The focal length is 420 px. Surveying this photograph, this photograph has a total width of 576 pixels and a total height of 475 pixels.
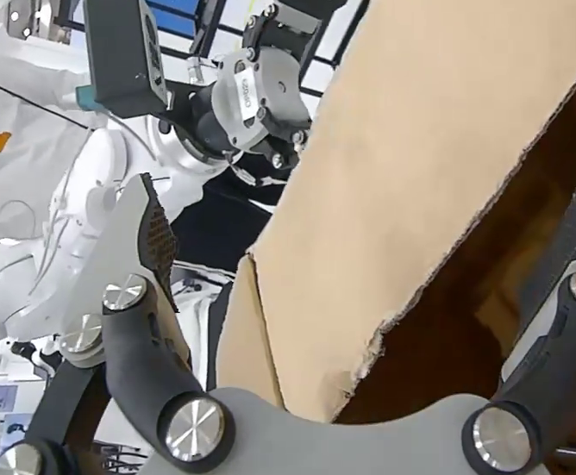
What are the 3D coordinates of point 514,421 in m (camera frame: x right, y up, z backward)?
(0.033, -0.028, -0.063)

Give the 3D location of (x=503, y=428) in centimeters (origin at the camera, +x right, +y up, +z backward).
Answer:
(3.1, -2.9, -6.3)

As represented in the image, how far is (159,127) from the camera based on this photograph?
331 mm

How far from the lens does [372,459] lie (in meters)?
0.069

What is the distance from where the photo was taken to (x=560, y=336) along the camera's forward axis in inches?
2.62

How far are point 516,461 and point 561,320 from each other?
2.3 centimetres

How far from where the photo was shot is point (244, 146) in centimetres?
30.0

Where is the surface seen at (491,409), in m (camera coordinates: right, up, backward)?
(0.030, -0.027, -0.065)

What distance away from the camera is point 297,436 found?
7.2 cm

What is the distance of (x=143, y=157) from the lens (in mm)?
362

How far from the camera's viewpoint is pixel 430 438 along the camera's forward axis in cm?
6.8

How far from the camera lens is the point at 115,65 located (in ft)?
0.729

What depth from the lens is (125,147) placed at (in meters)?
0.365
